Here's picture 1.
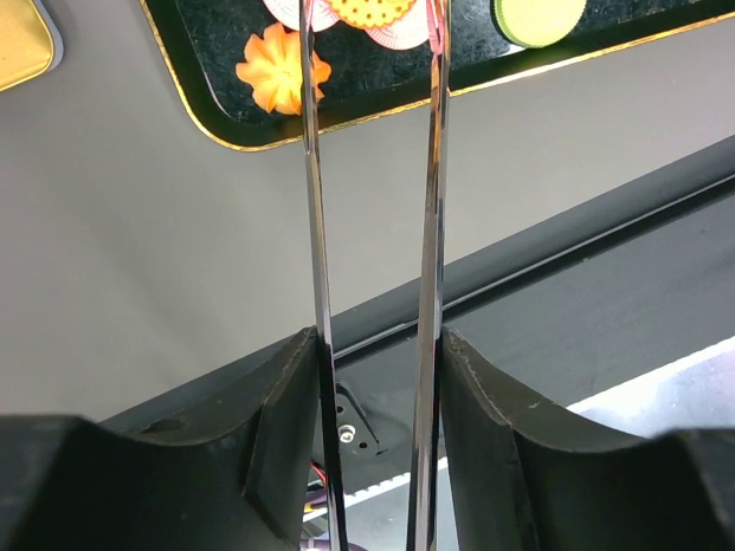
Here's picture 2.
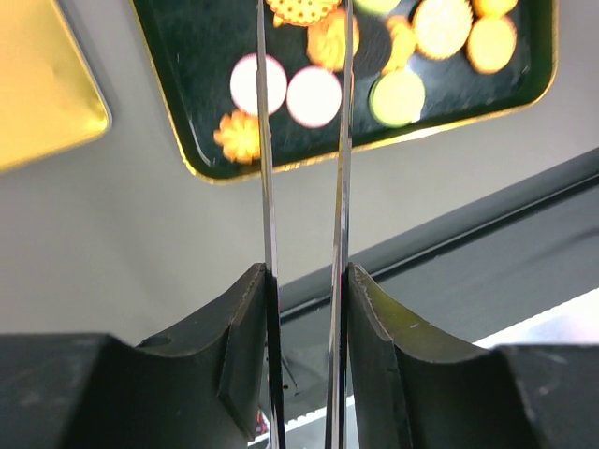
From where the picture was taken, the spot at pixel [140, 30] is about 26.0 centimetres away.
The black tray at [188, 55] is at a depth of 28.6 centimetres.
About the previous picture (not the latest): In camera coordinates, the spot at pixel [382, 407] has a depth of 34.2 centimetres.
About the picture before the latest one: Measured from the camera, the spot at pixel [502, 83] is 25.4 centimetres away.
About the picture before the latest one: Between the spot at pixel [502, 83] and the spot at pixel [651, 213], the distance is 14.2 centimetres.
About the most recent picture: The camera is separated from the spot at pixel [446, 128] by 30.8 centimetres.
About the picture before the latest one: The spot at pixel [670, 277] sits 31.6 centimetres from the camera.
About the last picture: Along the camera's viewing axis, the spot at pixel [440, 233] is 36.6 centimetres out.
